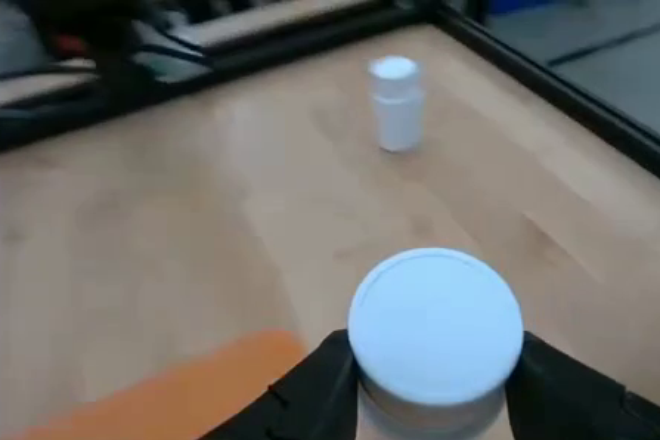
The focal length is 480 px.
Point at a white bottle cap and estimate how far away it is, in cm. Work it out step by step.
Position in the image: (433, 322)
Endpoints: (349, 337), (523, 332)
Size in pixels = sqrt((523 - 349)^2 + (337 - 332)^2) = 174 px
Physical size: about 3.4 cm
Distance = focal length * physical size / size in pixels = 480 * 3.4 / 174 = 9.4 cm
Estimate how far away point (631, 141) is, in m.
0.391
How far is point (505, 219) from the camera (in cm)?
36.2
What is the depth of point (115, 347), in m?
0.316
